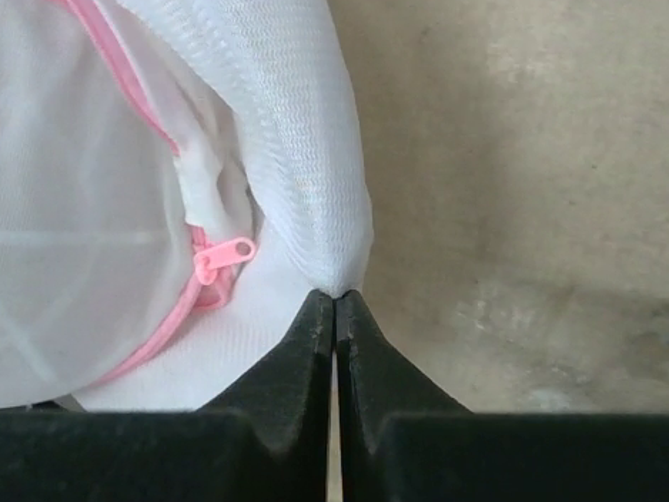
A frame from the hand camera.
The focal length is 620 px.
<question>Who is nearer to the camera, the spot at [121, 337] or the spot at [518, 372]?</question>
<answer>the spot at [518, 372]</answer>
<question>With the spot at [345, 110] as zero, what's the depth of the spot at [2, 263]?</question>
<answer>50 mm</answer>
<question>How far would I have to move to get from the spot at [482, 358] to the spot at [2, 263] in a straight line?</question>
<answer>148 mm</answer>
